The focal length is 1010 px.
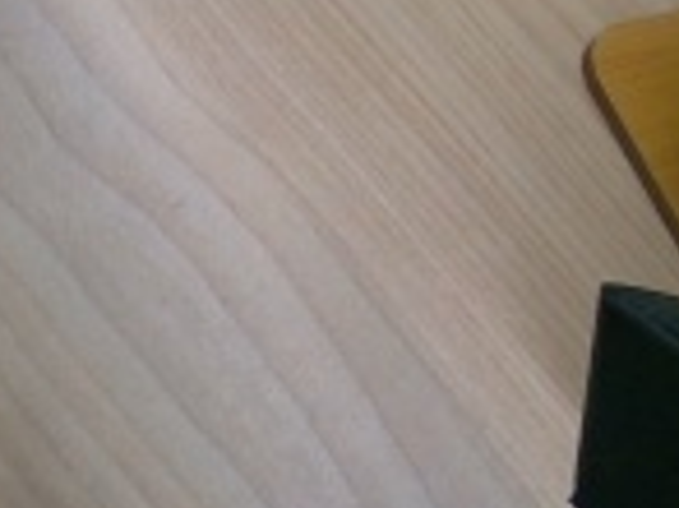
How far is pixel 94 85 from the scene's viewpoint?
0.621 feet

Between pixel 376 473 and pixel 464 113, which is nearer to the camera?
pixel 376 473

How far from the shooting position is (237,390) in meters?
0.175

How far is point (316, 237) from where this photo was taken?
19.4 cm

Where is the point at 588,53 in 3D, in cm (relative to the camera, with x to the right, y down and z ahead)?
(5.4, -4.5, 23.6)

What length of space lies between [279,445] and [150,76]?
0.076 meters

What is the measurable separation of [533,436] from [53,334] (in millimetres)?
91

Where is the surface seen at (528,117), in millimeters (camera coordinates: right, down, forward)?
(39, -29, 225)

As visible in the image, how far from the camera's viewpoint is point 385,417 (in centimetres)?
18.4

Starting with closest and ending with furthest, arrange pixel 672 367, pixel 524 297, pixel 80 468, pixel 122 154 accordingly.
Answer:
pixel 672 367 → pixel 80 468 → pixel 122 154 → pixel 524 297

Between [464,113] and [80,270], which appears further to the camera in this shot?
[464,113]

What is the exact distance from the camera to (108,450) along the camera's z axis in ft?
0.534

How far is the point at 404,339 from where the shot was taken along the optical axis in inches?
7.56

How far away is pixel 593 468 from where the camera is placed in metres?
0.103

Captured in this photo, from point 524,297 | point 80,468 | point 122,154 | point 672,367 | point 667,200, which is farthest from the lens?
point 667,200

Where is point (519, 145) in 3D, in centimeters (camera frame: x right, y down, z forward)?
(3.7, -2.3, 22.1)

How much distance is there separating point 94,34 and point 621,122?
0.115 metres

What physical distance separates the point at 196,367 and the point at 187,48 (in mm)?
66

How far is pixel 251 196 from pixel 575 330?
6.9cm

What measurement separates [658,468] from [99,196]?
117 millimetres

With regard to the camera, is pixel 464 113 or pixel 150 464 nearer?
pixel 150 464

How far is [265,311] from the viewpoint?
0.602 feet

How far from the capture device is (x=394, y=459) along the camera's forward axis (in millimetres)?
182
